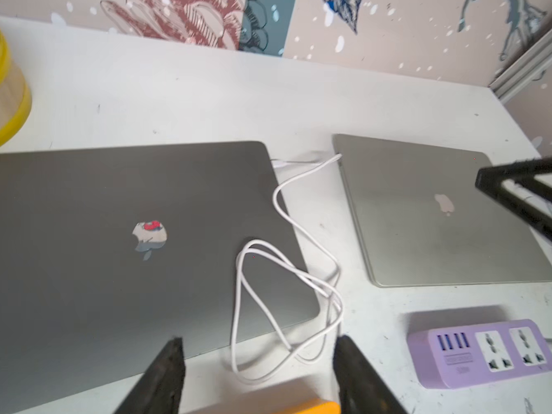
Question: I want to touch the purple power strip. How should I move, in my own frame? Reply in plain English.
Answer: 20.4cm to the right, 17.1cm down and 11.3cm forward to reach the purple power strip.

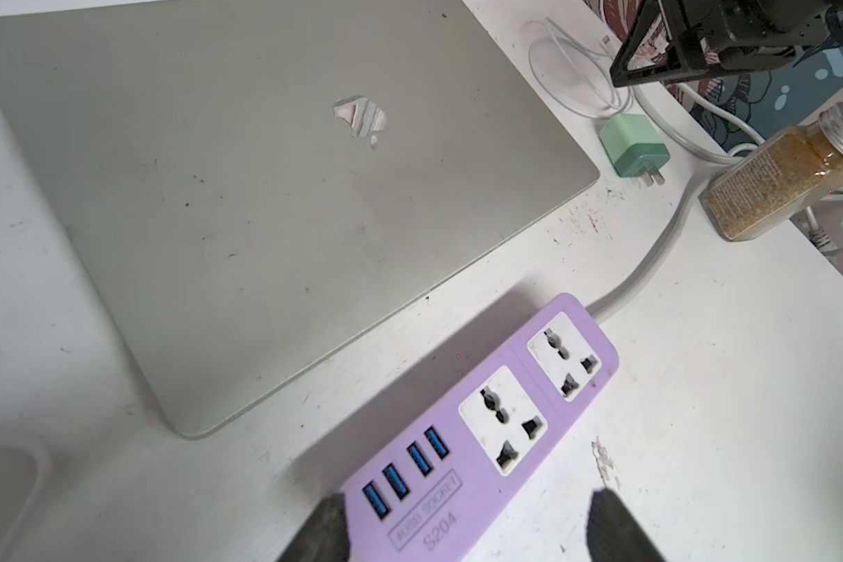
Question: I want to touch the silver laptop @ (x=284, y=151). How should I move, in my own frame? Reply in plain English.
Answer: 9.5cm to the left, 2.0cm up and 18.0cm forward to reach the silver laptop.

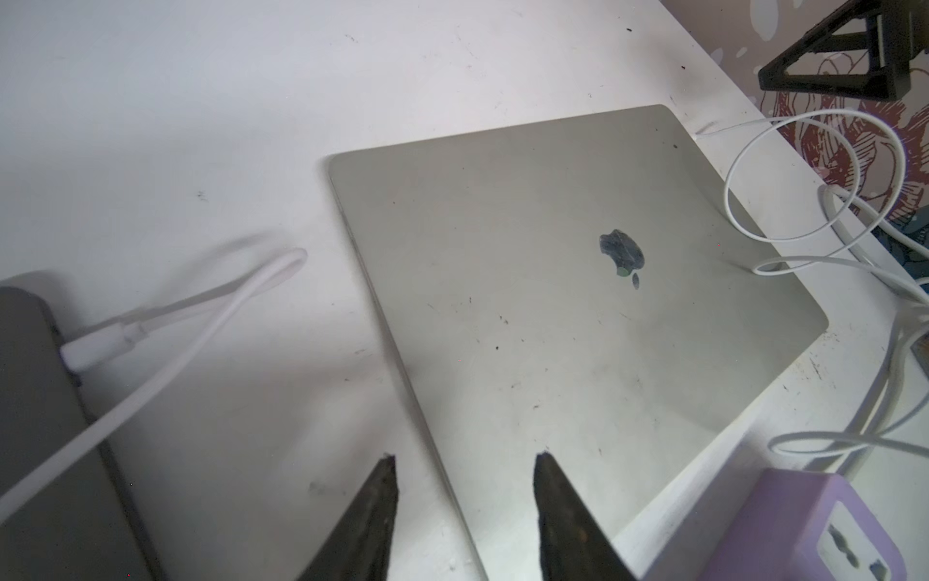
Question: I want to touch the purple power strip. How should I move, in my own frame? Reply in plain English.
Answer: 15.8cm to the right, 7.5cm down and 2.3cm forward to reach the purple power strip.

